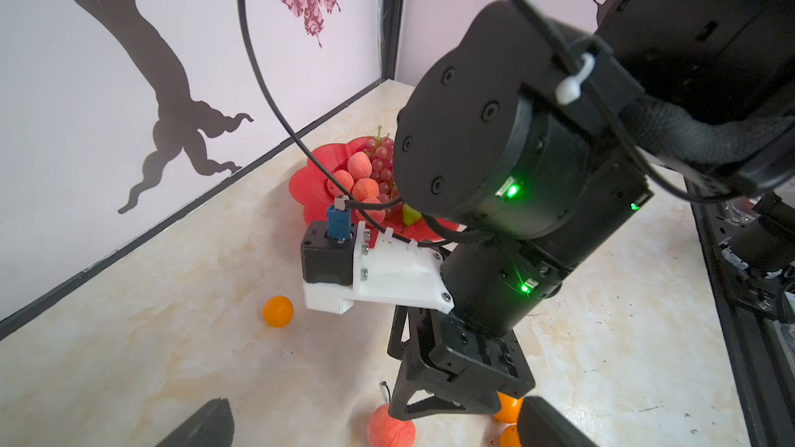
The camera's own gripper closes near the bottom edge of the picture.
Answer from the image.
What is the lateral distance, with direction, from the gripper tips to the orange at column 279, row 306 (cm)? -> left by 9.9 cm
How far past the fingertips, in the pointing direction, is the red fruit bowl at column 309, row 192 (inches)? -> approximately 14.8 in
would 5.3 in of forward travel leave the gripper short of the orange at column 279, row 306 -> yes
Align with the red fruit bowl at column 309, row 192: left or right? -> left
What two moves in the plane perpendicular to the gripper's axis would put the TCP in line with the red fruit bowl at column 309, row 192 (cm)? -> left by 8.9 cm; down by 5.2 cm
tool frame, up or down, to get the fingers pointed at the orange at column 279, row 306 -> down
